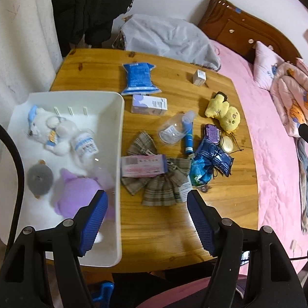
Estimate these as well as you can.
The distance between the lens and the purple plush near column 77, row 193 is 22.7cm.
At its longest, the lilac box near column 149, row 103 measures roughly 8.3cm.
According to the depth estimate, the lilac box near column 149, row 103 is 33.0cm from the camera.
